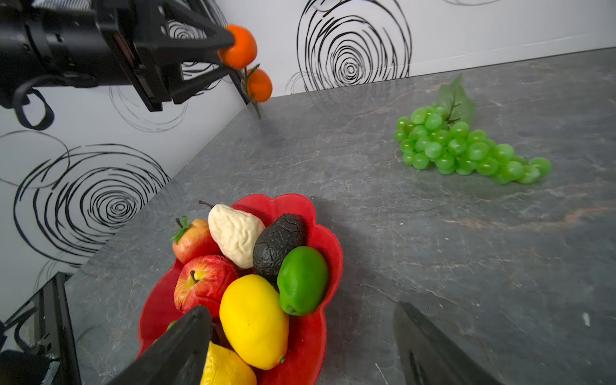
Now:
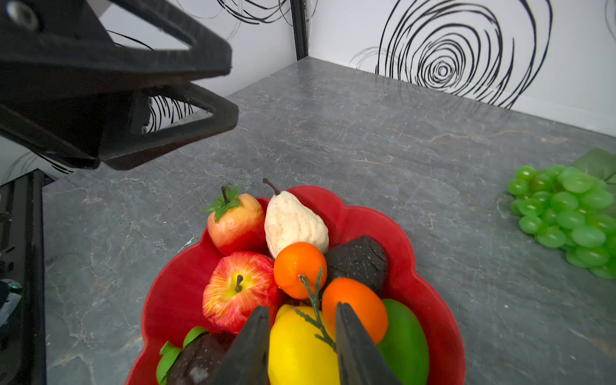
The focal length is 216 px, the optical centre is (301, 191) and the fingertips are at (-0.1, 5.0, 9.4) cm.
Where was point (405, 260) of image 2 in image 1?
[311, 218]
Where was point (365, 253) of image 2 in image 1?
[281, 224]
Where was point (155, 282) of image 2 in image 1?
[145, 305]
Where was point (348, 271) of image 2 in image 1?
[268, 240]
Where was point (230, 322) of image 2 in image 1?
[191, 304]
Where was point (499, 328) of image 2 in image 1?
[396, 241]
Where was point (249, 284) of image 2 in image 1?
[202, 276]
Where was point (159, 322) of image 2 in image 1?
[151, 330]
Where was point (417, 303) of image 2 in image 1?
[320, 245]
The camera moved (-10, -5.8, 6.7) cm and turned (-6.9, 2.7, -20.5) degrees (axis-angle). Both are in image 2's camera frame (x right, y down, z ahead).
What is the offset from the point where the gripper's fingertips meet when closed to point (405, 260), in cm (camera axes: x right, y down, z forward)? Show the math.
In image 1: (311, 218)
Lens distortion: small
Corrected for the turn = (311, 218) rotated by (6.9, -2.7, 20.5) degrees = (296, 192)
Parallax in x = 296 - 405 = -109 px
Pixels from centre = 296 - 301 = -5 px
Depth = (focal length * move right - pixels from centre * move ahead) / parallax = (216 * (-10) - (-5) * 6.7) / (-109) = (-2160 - (-33.5)) / (-109) = -2126.5 / (-109) = 19.5 cm
Right of the camera ~ 9.5 cm
Down from the camera ~ 5.9 cm
Offset = (right, down, depth) - fingertips = (9.5, 5.9, 19.5) - (-0.1, 5.0, 9.4) = (9.6, 0.9, 10.1) cm
Between the fingers? no
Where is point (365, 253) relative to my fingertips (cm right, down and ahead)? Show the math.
In image 1: (281, 224)
Lens distortion: small
Corrected for the turn = (281, 224) rotated by (6.9, -2.7, 20.5) degrees = (265, 188)
Parallax in x = 265 - 365 = -100 px
Pixels from centre = 265 - 301 = -36 px
Depth = (focal length * move right - pixels from centre * move ahead) / parallax = (216 * (-10) - (-36) * 6.7) / (-100) = (-2160 - (-241.2)) / (-100) = -1918.8 / (-100) = 19.2 cm
Right of the camera ~ 5.8 cm
Down from the camera ~ 5.3 cm
Offset = (right, down, depth) - fingertips = (5.8, 5.3, 19.2) - (-0.1, 5.0, 9.4) = (5.9, 0.3, 9.8) cm
Between the fingers? no
